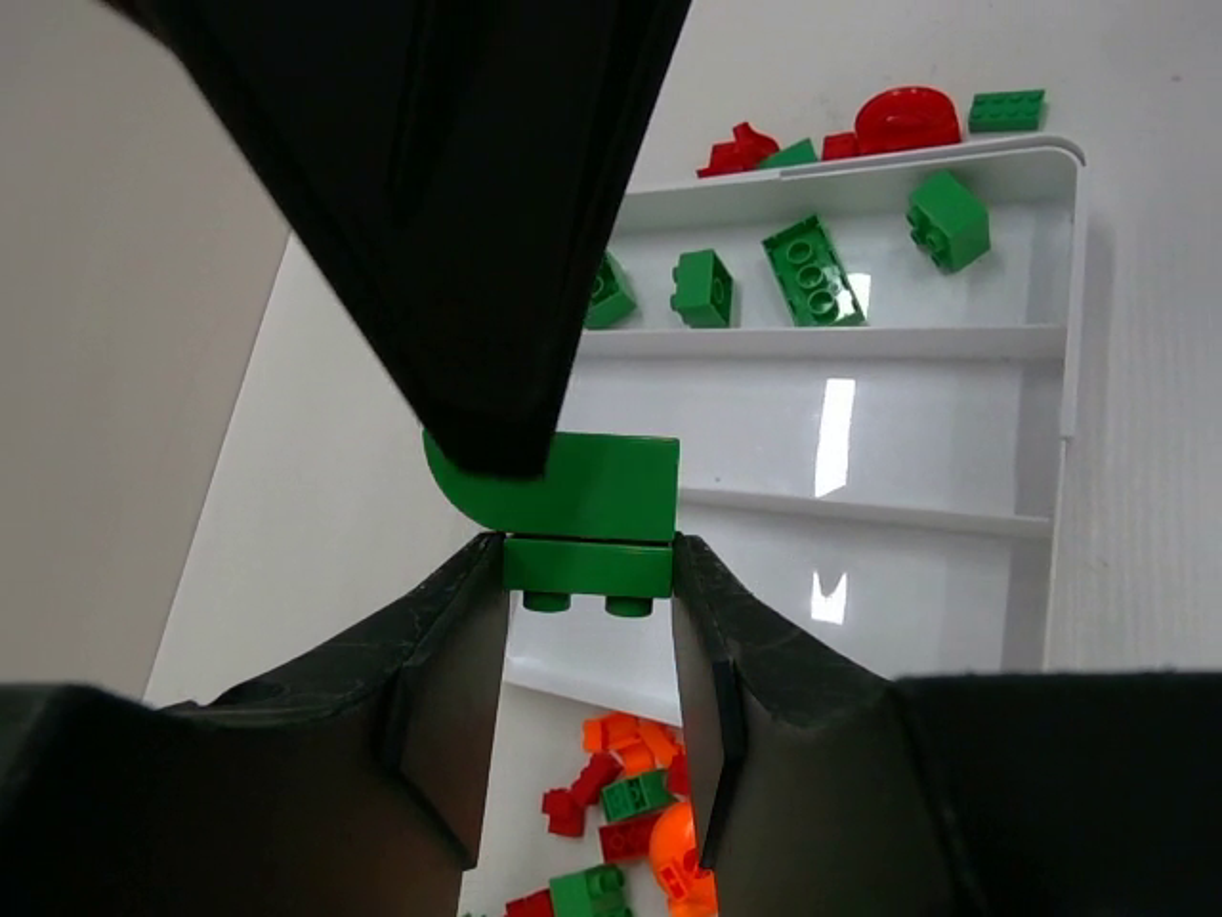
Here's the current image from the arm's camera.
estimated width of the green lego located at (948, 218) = 4.2 cm
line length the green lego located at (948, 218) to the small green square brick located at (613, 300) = 17.3 cm
